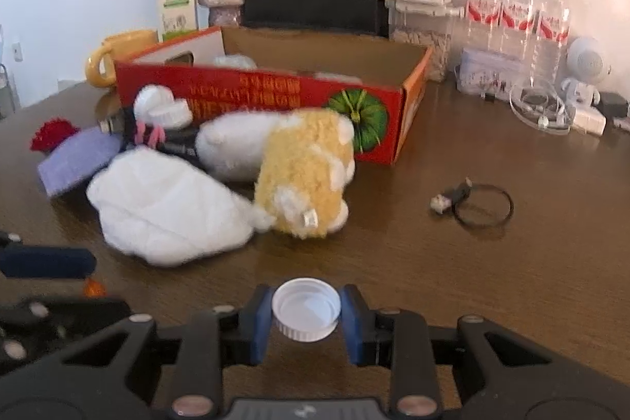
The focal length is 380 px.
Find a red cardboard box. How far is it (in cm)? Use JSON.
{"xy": [294, 63], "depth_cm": 54.7}
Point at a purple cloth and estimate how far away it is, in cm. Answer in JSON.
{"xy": [89, 151], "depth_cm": 28.3}
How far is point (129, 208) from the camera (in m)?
0.225
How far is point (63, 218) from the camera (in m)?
0.260
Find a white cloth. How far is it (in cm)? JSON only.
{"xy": [163, 212], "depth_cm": 22.8}
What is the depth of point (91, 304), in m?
0.135
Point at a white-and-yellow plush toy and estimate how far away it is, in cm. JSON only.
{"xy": [309, 165], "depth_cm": 22.5}
